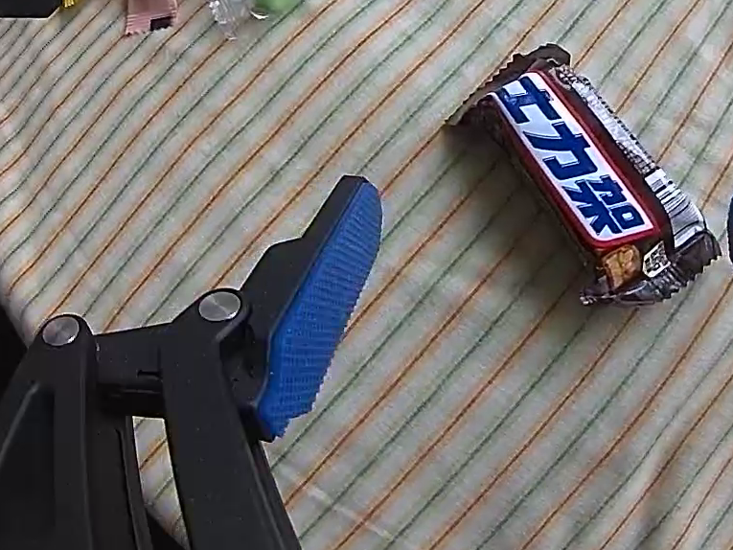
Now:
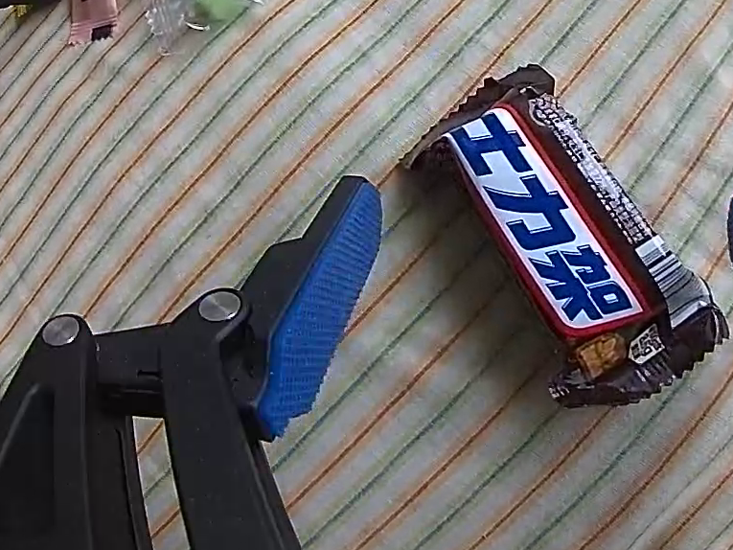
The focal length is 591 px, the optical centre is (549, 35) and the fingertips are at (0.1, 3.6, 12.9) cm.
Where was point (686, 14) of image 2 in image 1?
[674, 3]
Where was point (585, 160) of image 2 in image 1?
[601, 111]
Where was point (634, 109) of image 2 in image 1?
[634, 78]
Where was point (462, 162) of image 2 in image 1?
[504, 113]
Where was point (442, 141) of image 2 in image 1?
[485, 99]
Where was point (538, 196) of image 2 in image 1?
[567, 138]
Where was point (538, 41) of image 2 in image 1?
[554, 26]
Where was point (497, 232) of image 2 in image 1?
[535, 168]
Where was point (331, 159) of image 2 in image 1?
[386, 122]
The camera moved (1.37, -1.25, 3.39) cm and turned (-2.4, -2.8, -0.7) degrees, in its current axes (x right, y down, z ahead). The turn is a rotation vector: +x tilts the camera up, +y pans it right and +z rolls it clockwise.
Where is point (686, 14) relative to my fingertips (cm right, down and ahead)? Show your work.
In image 1: (674, 3)
Lens distortion: small
Corrected for the turn = (674, 3) rotated by (2.4, 2.8, 0.7) degrees = (706, -21)
Disparity in y = -21 − 14 = -35 px
Pixels from centre = -21 − 35 = -56 px
Depth = (focal length × move down − pixels from centre × move ahead) ÷ disparity = (591 × (-1.25) − (-56) × 3.39) ÷ (-35) = (-738.75 − (-189.84)) ÷ (-35) = -548.91 ÷ (-35) = 15.7 cm
Right of the camera = (x − centre x) × depth ÷ focal length = (686 − 549) × 15.7 ÷ 591 = 3.6 cm
Down from the camera = (y − centre y) × depth ÷ focal length = (14 − 35) × 15.7 ÷ 591 = -0.6 cm
Offset = (right, down, depth) − fingertips = (3.6, -0.6, 15.7) − (0.1, 3.6, 12.9) = (3.5, -4.2, 2.8) cm
Would the fingertips close on that exact spot? no
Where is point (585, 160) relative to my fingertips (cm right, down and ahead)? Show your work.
In image 1: (601, 111)
Lens distortion: small
Corrected for the turn = (601, 111) rotated by (2.4, 2.8, 0.7) degrees = (629, 87)
Disparity in y = 87 − 160 = -73 px
Pixels from centre = 87 − 35 = 52 px
Depth = (focal length × move down − pixels from centre × move ahead) ÷ disparity = (591 × (-1.25) − 52 × 3.39) ÷ (-73) = (-738.75 − 176.28) ÷ (-73) = -915.03 ÷ (-73) = 12.5 cm
Right of the camera = (x − centre x) × depth ÷ focal length = (585 − 549) × 12.5 ÷ 591 = 0.8 cm
Down from the camera = (y − centre y) × depth ÷ focal length = (160 − 35) × 12.5 ÷ 591 = 2.6 cm
Offset = (right, down, depth) − fingertips = (0.8, 2.6, 12.5) − (0.1, 3.6, 12.9) = (0.7, -1.0, -0.4) cm
Would the fingertips close on that exact spot? maybe
